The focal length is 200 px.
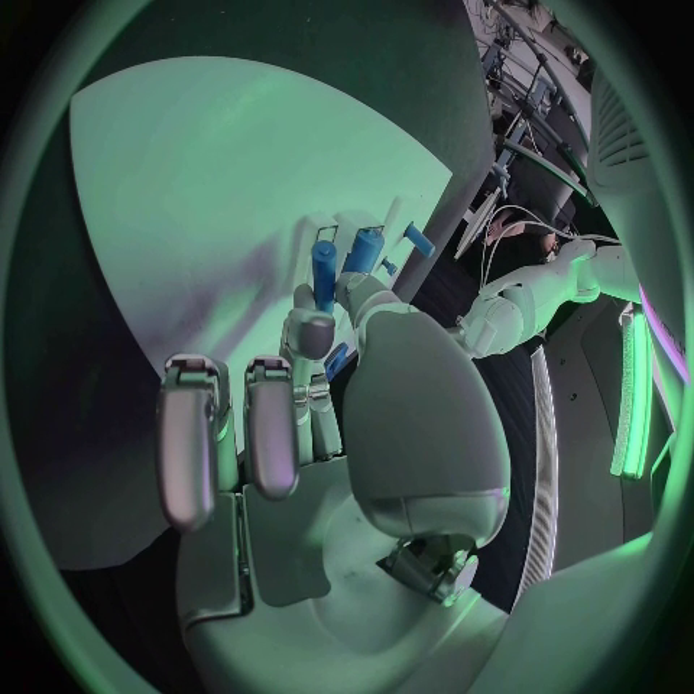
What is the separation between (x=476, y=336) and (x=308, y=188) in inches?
13.03

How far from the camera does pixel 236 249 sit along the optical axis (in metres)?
0.091

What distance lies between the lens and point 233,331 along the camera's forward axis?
0.415 ft

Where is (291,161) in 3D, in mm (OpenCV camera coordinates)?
(-26, -76, 80)

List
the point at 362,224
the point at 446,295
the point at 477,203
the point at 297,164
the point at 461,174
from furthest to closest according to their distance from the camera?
the point at 446,295 → the point at 477,203 → the point at 461,174 → the point at 362,224 → the point at 297,164

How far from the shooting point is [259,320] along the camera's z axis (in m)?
0.142

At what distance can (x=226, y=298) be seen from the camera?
0.105 meters

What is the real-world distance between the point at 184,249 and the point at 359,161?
115mm

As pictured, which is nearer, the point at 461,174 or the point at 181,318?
the point at 181,318

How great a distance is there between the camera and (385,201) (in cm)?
16.5

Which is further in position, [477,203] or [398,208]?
[477,203]

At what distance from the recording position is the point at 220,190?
6.5cm

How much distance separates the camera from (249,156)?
0.212ft

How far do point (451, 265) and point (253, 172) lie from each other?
2.477 meters

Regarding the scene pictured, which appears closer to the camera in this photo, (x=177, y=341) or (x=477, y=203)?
(x=177, y=341)

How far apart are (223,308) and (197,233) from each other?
0.046 meters

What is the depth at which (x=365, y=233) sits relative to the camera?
0.138 metres

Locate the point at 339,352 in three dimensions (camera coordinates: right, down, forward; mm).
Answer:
(-5, 9, 362)

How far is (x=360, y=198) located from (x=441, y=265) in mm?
2213

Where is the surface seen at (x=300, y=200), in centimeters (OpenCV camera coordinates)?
(-2.5, -6.9, 10.1)

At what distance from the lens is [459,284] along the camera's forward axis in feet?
6.352

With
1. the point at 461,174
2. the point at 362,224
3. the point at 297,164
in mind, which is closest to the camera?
the point at 297,164

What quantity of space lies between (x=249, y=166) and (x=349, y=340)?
13.44 inches
